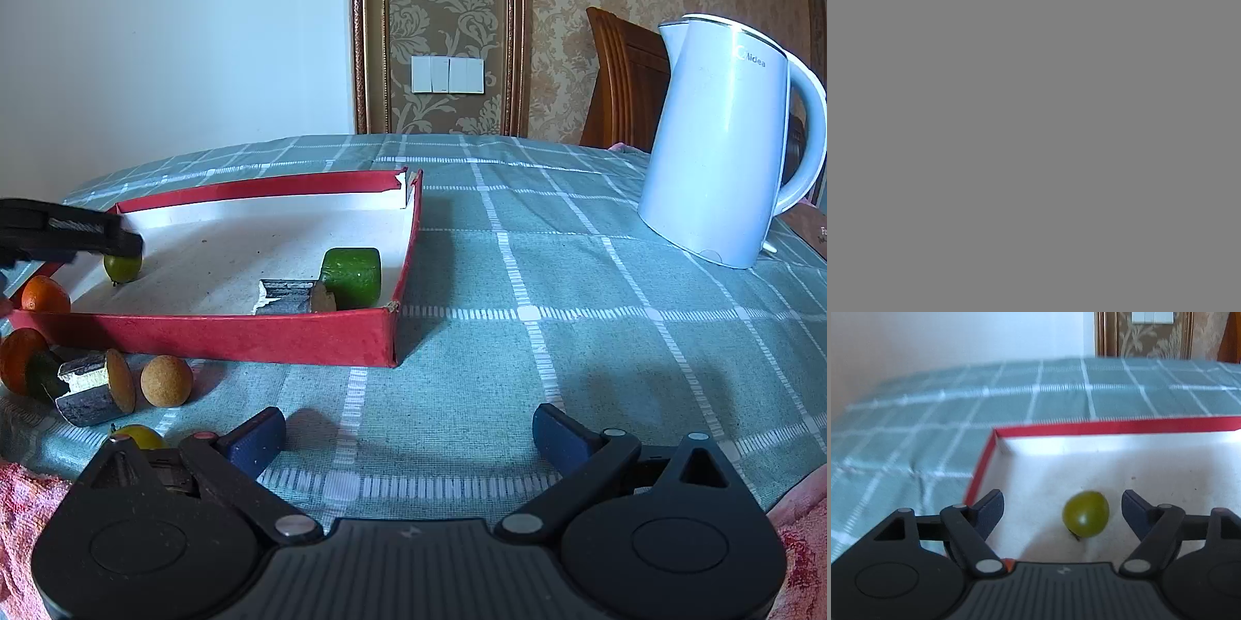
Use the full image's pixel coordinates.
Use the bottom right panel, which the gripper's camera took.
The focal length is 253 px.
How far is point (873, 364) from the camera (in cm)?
65.5
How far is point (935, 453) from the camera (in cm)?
28.6
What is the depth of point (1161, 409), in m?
0.35
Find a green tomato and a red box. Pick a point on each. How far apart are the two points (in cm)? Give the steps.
Green tomato: at (1086, 518), depth ≈ 17.0 cm
Red box: at (1138, 425), depth ≈ 26.3 cm
Difference across the image ≈ 9.3 cm
Depth difference = 26.3 - 17.0 = 9.3 cm
Total distance = √(difference across the image² + depth difference²) = √(9.3² + 9.3²) = 13.2 cm
